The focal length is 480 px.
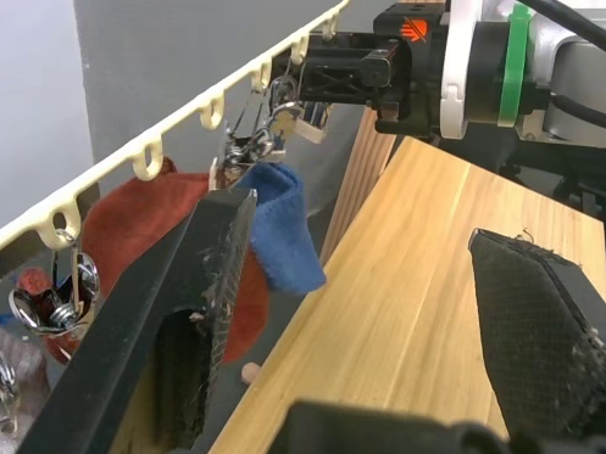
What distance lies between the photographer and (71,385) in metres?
0.062

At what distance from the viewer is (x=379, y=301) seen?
35.4 cm

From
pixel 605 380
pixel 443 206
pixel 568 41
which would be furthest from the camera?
pixel 443 206

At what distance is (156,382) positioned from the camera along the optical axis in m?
0.066

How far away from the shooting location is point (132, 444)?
0.208 feet

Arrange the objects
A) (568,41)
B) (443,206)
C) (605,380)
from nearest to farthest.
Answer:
(605,380)
(568,41)
(443,206)

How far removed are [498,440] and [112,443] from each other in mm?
44

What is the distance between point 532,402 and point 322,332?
254mm

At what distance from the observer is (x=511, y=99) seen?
21.7cm

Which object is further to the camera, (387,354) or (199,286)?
(387,354)

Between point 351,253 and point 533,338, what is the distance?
0.298m

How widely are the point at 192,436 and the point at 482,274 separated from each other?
0.215 feet

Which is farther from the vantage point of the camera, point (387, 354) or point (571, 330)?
point (387, 354)

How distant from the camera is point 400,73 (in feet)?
0.730

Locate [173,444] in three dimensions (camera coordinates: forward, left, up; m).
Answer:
(0.075, 0.020, -0.033)

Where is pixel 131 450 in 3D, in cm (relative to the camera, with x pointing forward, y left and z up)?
(6.3, 2.2, -2.8)

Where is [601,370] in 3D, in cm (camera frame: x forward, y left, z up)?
(6.3, -4.0, -2.0)

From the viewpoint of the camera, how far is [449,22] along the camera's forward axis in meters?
0.213

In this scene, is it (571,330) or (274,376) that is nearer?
(571,330)

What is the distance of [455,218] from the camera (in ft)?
1.477

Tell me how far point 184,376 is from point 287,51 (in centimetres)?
19.1

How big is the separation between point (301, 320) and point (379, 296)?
0.066 m

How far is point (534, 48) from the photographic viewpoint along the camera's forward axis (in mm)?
208
